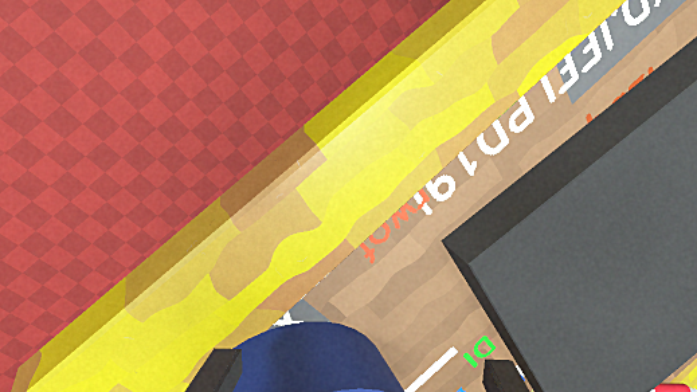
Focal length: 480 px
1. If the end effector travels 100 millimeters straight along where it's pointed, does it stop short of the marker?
yes
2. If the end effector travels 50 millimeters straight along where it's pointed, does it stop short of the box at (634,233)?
yes
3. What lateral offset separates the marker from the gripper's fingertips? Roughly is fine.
259 millimeters right
